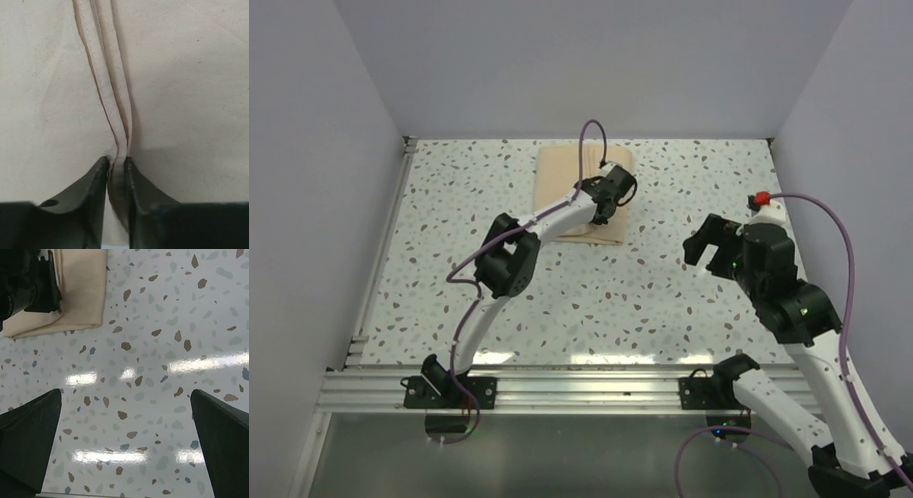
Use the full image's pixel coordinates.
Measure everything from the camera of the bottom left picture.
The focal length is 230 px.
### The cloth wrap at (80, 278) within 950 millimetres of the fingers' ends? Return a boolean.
True

